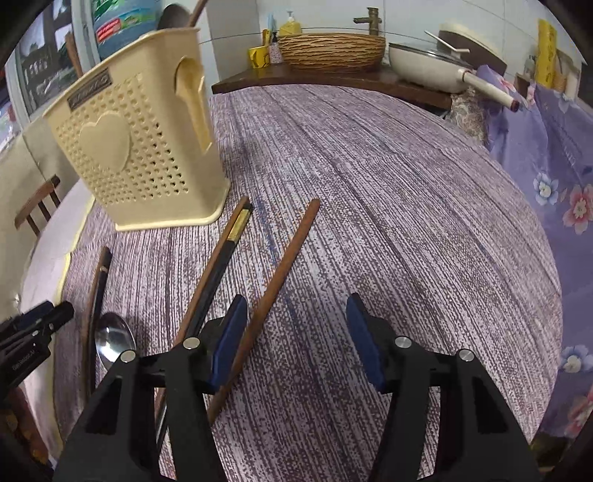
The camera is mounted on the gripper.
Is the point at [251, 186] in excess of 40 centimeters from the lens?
no

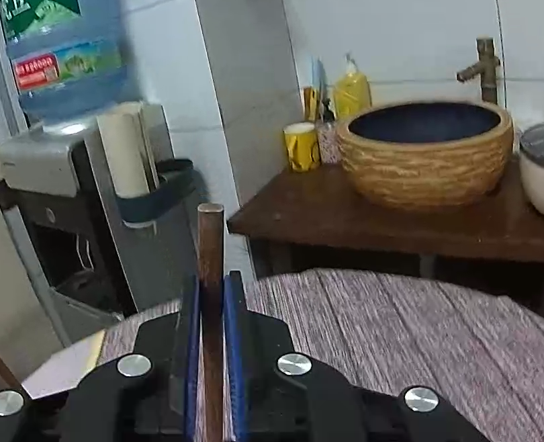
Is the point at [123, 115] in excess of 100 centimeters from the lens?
no

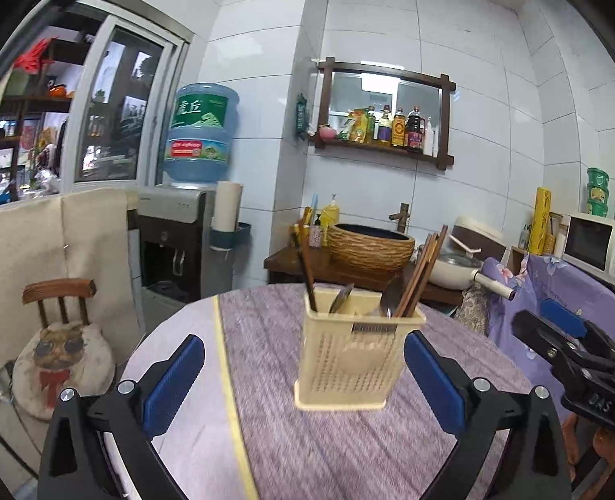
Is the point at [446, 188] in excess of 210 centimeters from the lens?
no

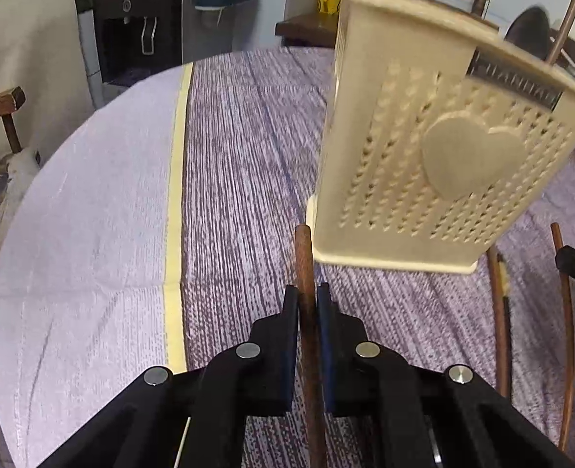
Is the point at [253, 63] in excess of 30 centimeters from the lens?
yes

